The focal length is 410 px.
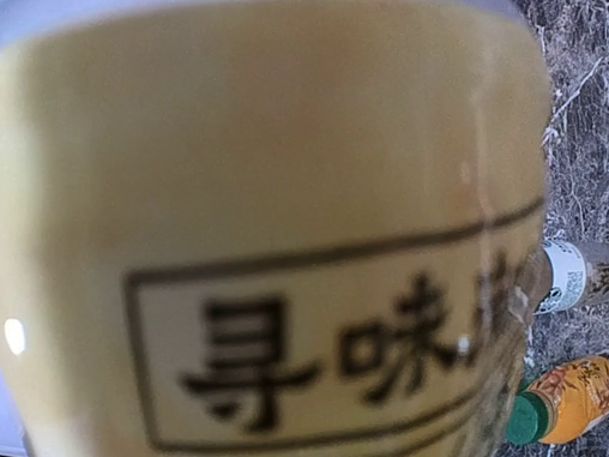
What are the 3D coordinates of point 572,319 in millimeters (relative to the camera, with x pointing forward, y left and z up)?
(332, -258, -89)

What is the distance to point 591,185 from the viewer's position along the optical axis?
0.32 meters

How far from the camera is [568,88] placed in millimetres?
339

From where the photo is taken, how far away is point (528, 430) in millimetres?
242

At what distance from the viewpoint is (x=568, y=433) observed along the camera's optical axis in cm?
24.4

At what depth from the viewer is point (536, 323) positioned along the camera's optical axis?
1.228 ft

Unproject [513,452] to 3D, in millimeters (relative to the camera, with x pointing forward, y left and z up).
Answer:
(372, -235, -249)

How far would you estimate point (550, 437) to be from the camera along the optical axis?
24.6 centimetres

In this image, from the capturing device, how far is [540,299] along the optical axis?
0.24 metres

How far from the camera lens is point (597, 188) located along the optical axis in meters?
0.31

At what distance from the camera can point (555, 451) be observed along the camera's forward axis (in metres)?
0.32

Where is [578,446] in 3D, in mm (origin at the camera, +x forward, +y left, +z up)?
(296, -264, -209)
